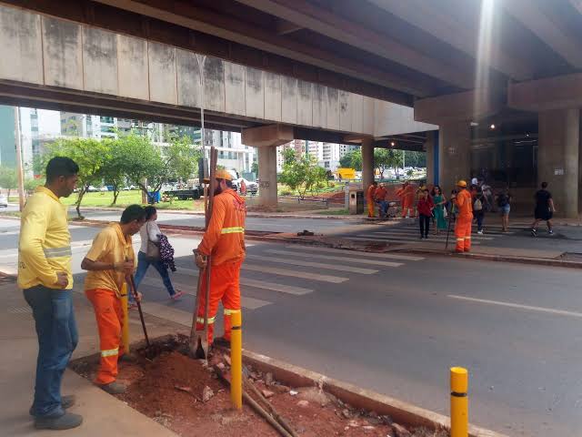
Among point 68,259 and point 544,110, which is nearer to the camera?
point 68,259

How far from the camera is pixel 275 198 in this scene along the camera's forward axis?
111ft

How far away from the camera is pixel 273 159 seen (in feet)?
110

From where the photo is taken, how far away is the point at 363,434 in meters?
3.69

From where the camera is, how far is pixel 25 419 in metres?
3.67

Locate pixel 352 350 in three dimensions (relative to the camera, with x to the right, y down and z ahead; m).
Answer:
(0.72, 1.54, 5.50)

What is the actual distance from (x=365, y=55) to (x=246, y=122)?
15.6m

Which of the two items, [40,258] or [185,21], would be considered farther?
[185,21]

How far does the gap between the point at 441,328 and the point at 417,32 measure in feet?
36.3

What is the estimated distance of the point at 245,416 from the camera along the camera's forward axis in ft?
12.8

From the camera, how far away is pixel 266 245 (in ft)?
49.7

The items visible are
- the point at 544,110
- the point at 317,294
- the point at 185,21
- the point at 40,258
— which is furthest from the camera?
the point at 544,110

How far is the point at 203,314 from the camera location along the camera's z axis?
5320 millimetres

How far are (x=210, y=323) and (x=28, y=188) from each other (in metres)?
55.8

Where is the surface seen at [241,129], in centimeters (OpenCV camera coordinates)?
(-359, -642, 3391)

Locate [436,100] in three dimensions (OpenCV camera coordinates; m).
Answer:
(6.87, -5.58, 22.17)

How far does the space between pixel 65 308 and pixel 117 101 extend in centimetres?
2001

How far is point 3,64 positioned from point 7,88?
3293 millimetres

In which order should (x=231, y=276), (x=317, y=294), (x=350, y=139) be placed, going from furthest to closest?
(x=350, y=139) → (x=317, y=294) → (x=231, y=276)

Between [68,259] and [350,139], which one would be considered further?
[350,139]

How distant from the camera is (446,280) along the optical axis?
30.1 ft

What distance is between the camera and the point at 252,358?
5.01 m

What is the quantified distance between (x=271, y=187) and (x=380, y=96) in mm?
13228
